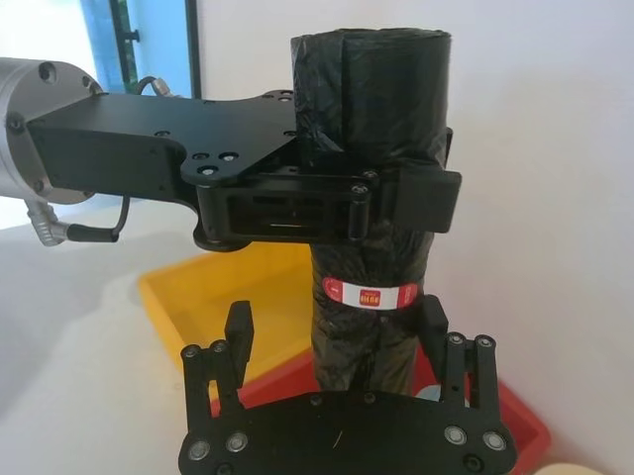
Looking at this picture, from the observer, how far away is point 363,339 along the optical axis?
0.500 ft

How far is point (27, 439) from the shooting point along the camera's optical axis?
34.2cm

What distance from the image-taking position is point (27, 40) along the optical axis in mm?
1854

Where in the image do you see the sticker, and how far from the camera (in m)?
[369,293], 0.140 m

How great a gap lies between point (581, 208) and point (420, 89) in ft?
0.759

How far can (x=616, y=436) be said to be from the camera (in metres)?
0.291

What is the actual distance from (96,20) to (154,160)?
2.390 metres

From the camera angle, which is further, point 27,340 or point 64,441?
point 27,340

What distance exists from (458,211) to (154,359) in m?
0.344

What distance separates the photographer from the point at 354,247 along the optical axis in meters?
0.130

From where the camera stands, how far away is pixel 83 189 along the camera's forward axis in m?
0.144

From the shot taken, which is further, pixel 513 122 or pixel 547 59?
pixel 513 122

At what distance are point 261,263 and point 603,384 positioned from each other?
375 millimetres

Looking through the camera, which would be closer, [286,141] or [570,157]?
[286,141]

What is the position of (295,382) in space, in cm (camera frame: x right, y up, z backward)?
(-2.2, -13.4, -35.7)

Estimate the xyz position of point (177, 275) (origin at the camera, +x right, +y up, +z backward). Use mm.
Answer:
(-160, -44, -441)

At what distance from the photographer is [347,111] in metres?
0.108

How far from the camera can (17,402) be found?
1.203ft
